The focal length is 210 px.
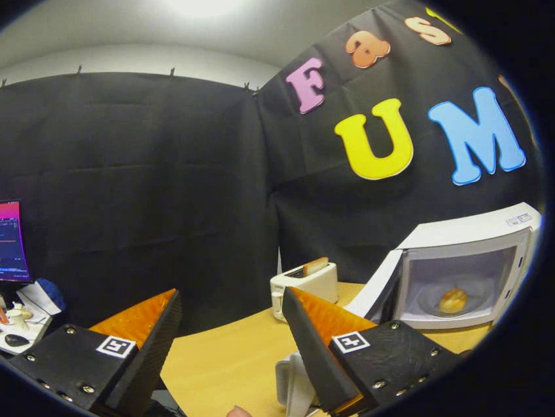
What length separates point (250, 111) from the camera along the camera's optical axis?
114.2 cm

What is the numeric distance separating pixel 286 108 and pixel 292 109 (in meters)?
0.054

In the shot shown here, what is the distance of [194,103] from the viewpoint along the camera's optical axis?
3.051ft

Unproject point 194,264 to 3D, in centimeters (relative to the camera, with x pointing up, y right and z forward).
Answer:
(-26.3, -32.8, 79.2)

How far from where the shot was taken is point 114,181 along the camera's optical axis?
2.103 feet

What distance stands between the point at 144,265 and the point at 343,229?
0.788 meters

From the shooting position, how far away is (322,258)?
2.049 feet

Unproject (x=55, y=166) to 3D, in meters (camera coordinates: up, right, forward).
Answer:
(0.196, -0.837, 0.476)

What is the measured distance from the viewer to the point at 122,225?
0.640 metres

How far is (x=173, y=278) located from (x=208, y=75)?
1.778 m

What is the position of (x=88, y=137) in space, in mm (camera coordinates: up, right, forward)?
(347, -751, 577)

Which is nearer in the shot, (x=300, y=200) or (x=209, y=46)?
(x=300, y=200)

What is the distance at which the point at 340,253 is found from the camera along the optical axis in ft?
2.806

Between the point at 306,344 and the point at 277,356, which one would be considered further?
the point at 277,356

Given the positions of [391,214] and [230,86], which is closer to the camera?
[391,214]

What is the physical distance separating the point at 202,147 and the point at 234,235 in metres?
0.487

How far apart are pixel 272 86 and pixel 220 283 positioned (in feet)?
4.110

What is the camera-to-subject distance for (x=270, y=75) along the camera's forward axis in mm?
1932

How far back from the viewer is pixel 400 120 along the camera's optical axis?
1.917 ft

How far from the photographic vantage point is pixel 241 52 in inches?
68.21

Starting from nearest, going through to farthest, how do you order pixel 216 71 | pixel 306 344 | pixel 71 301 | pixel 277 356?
pixel 306 344
pixel 277 356
pixel 71 301
pixel 216 71

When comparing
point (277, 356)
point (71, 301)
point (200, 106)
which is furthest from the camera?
point (200, 106)

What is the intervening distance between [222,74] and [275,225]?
1604mm
